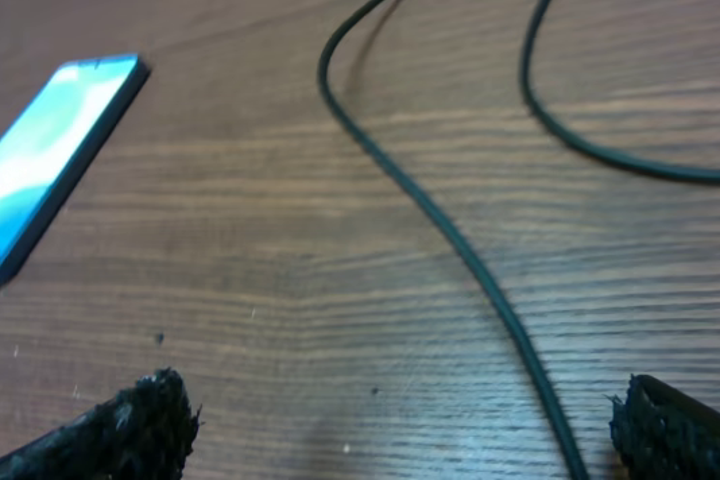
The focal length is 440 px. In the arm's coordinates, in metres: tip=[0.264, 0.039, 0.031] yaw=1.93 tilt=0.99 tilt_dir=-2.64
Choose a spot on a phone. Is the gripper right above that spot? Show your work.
Phone: pixel (38, 158)
Where the gripper would land: (445, 426)
Offset right in the image ≈ -0.232 m
Offset up in the image ≈ 0.146 m
Image right, in the arm's axes = (cos(yaw), sin(yaw)) = (cos(1.93), sin(1.93)) = (-0.352, 0.936)
Image up, in the arm's axes = (-sin(yaw), cos(yaw)) = (-0.936, -0.352)
Move = offset right × image right + offset up × image up = -0.232 × (-0.352, 0.936) + 0.146 × (-0.936, -0.352) = (-0.055, -0.269) m
New position = tip + move = (0.264, 0.039) + (-0.055, -0.269) = (0.209, -0.230) m
Distance to move = √((-0.055)² + (-0.269)²) = 0.275 m
Lined up (within 0.02 m)? 0.275 ≥ 0.02, so no
